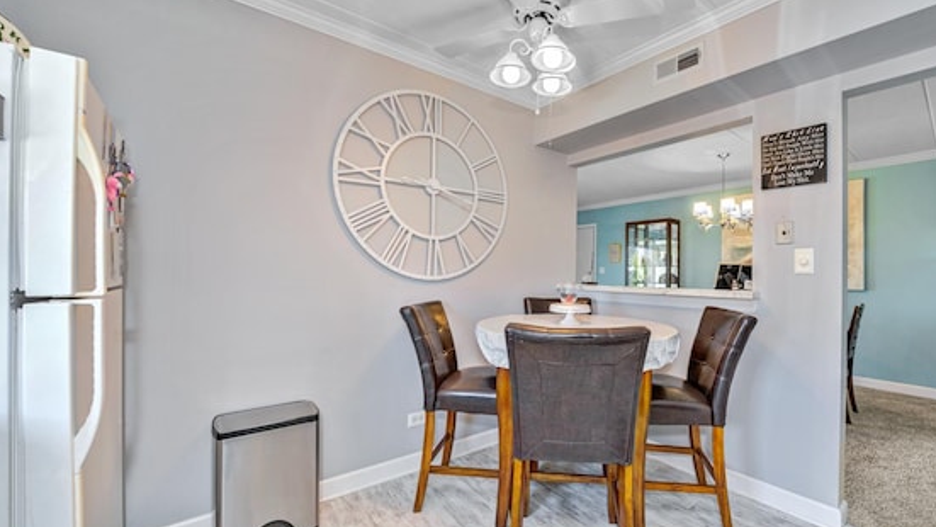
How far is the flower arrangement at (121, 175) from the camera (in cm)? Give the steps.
Endpoints: (122, 140), (113, 211)
Real size ≈ 24.7 cm
Size in pixels = √((122 - 113)² + (211 - 140)²) = 72 px
Focal length ≈ 430 px
Distance from the camera = focal length × real size / size in pixels = 430 × 24.7 / 72 = 147.5 cm
